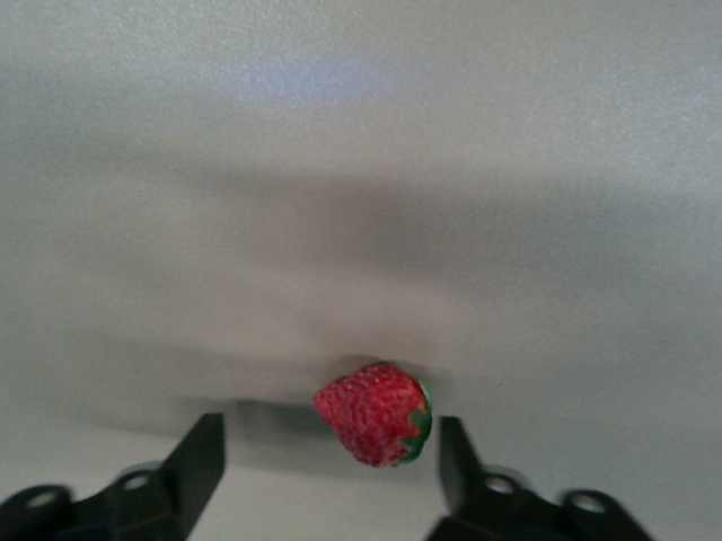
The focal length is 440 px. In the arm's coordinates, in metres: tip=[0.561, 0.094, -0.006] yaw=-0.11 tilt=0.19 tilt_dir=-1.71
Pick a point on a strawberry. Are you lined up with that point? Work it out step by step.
Strawberry: pixel (372, 410)
Going straight down, the gripper lands at: (335, 431)
Error right in the picture ≈ 0.013 m
Error up in the picture ≈ 0.025 m
Picture right, in the arm's axes = (cos(yaw), sin(yaw)) = (cos(-0.11), sin(-0.11)) = (0.994, -0.110)
Picture up, in the arm's axes = (-sin(yaw), cos(yaw)) = (0.110, 0.994)
Move = error right · picture right + error up · picture up = 0.013 · (0.994, -0.110) + 0.025 · (0.110, 0.994) = (0.016, 0.023) m
Goal = tip + move = (0.561, 0.094) + (0.016, 0.023) = (0.577, 0.117) m
Distance to move = √(0.016² + 0.023²) = 0.028 m
Lined up (within 0.02 m)? 0.028 ≥ 0.02, so no
